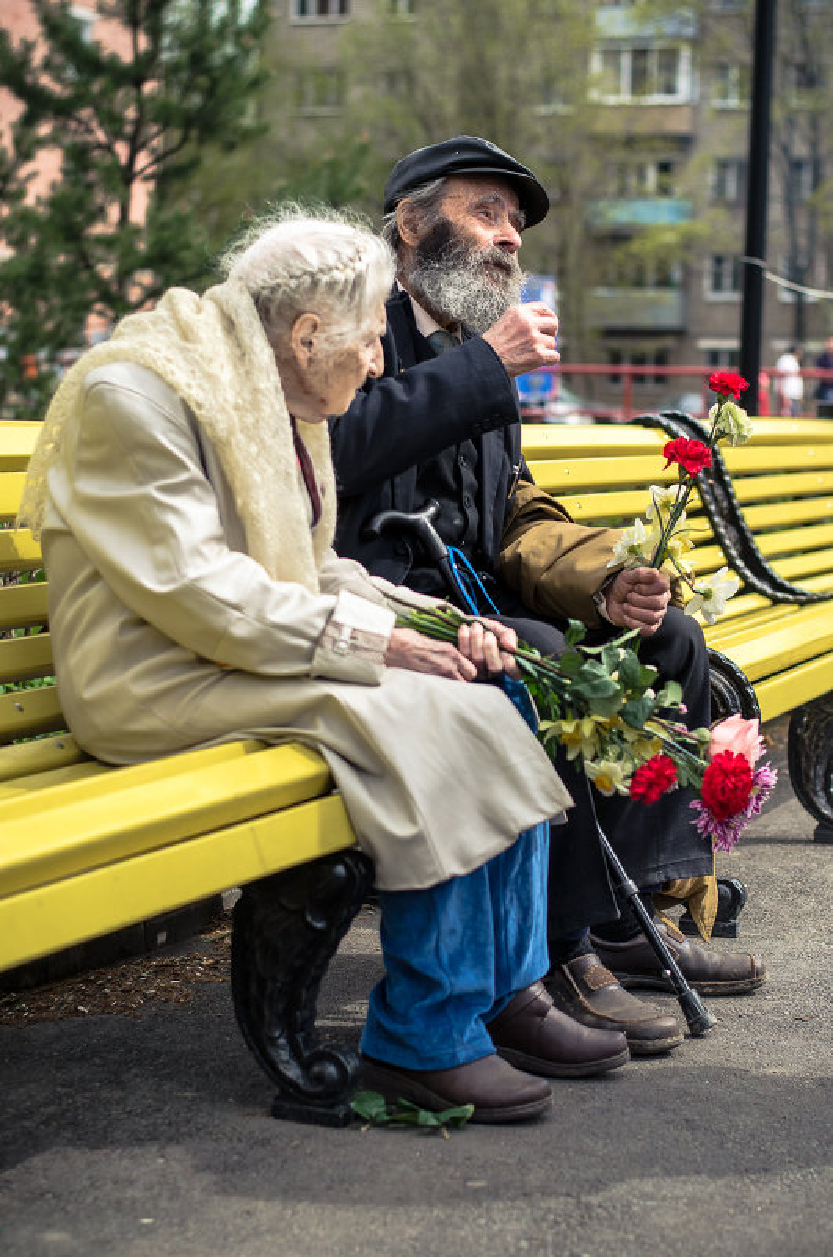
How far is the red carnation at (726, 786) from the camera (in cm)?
336.3
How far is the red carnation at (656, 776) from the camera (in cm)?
333.6
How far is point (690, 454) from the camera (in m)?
3.86
